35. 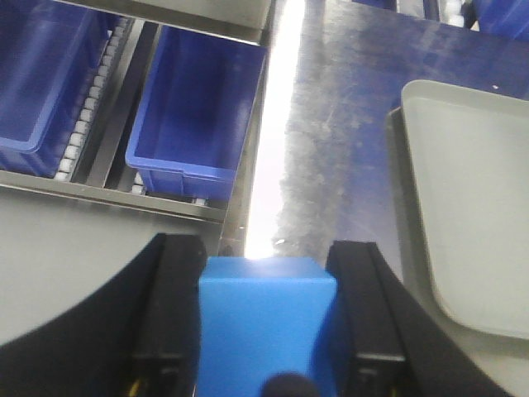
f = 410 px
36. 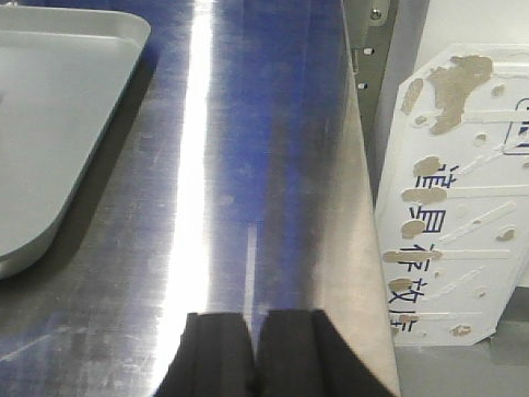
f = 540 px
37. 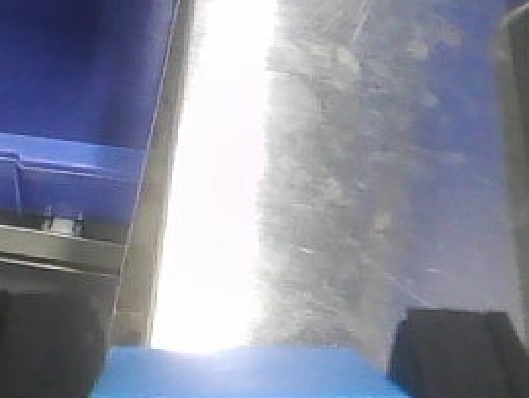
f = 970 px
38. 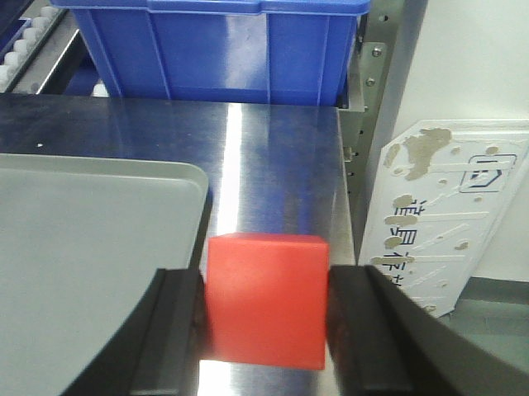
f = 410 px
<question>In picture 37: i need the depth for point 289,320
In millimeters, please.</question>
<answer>Roughly 294 mm from the viewpoint.</answer>
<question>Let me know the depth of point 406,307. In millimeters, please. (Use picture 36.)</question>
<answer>1111 mm, roughly.</answer>
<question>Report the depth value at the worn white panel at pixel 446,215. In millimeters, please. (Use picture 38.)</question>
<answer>943 mm.</answer>
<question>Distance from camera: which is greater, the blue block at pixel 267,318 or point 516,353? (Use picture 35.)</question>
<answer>Point 516,353 is more distant.</answer>
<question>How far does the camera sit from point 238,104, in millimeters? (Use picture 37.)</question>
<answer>I'd estimate 331 mm.</answer>
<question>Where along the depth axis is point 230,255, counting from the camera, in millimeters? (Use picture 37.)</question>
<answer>Around 301 mm.</answer>
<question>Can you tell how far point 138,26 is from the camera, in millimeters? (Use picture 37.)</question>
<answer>Around 973 mm.</answer>
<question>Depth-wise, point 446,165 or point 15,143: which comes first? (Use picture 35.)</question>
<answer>Point 446,165.</answer>
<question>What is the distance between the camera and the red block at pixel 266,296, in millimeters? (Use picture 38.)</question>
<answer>About 108 mm.</answer>
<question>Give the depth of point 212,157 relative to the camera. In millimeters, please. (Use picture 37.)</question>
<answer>Somewhere near 317 mm.</answer>
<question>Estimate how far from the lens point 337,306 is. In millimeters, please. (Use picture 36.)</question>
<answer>Maybe 226 mm.</answer>
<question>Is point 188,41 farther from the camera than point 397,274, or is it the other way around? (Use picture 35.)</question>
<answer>My answer is point 188,41.</answer>
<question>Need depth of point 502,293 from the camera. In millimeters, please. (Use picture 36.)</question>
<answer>I'd say 1099 mm.</answer>
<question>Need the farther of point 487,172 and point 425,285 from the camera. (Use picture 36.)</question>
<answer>point 425,285</answer>
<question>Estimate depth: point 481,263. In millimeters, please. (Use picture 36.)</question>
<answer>1039 mm from the camera.</answer>
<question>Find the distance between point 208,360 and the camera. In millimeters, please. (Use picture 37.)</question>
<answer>The depth is 113 mm.</answer>
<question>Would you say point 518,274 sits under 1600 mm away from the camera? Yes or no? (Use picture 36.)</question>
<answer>Yes</answer>
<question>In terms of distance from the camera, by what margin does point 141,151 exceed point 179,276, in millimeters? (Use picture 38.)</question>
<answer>About 366 mm further away.</answer>
